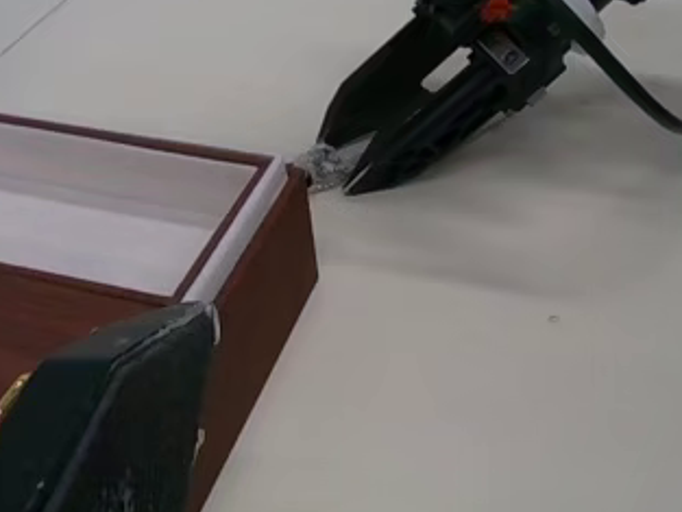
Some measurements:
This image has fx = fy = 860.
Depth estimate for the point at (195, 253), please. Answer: about 30.0 cm
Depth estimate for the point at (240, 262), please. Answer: about 25.2 cm
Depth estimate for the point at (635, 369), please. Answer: about 27.2 cm
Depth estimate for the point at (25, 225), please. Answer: about 31.9 cm
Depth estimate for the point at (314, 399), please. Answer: about 27.9 cm
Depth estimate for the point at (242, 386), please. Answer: about 26.6 cm
